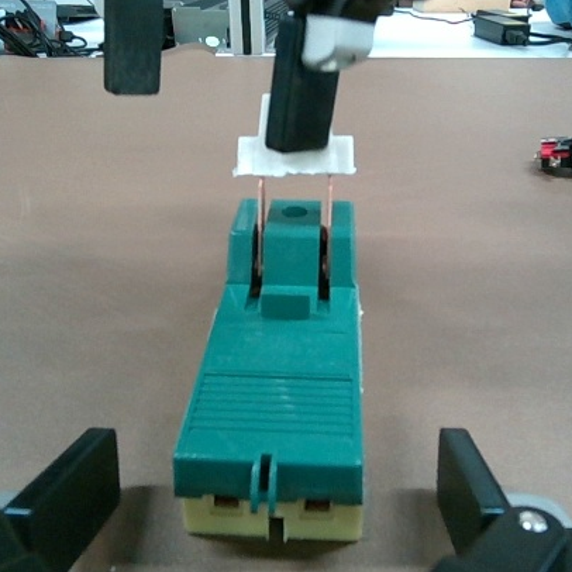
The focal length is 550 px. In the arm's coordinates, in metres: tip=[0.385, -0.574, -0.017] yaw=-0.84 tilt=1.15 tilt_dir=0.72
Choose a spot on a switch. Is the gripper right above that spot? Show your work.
Switch: at (271, 386)
Where the gripper would land: (275, 459)
Error right in the image ≈ 0.000 m
Error up in the image ≈ -0.008 m, ignoring height (the point only appears above the landing spot because of the viewpoint)
Image right, in the arm's axes = (cos(yaw), sin(yaw)) = (cos(-0.84), sin(-0.84)) = (0.667, -0.745)
Image up, in the arm's axes = (-sin(yaw), cos(yaw)) = (0.745, 0.667)
Move = error right × image right + error up × image up = 0.000 × (0.667, -0.745) + (-0.008) × (0.745, 0.667) = (-0.006, -0.005) m
Target = tip + move = (0.385, -0.574) + (-0.006, -0.005) = (0.379, -0.579) m
Length of the move = √((-0.006)² + (-0.005)²) = 0.008 m
Lined up (within 0.02 m)? 0.008 < 0.02, so yes
